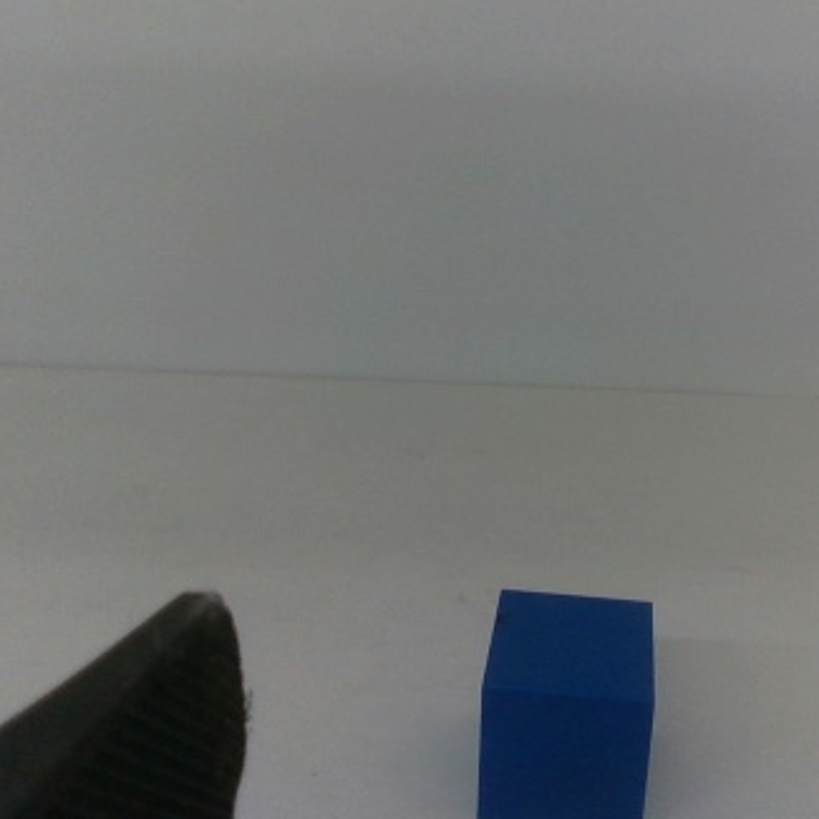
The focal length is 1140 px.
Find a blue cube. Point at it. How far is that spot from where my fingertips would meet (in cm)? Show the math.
Where the fingertips would meet: at (585, 678), depth ≈ 11.9 cm
Blue cube: at (570, 694), depth ≈ 32.3 cm
Ahead = object depth − fingertip depth = 32.3 − 11.9 = 20.4 cm
Right of the fingertips ≈ 0.8 cm
Down from the fingertips ≈ 5.9 cm
Distance = √(ahead² + right² + down²) = √(20.4² + 0.8² + 5.9²) = 21.3 cm
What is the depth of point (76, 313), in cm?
65.3
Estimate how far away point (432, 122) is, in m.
0.61
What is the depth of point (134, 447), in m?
0.58
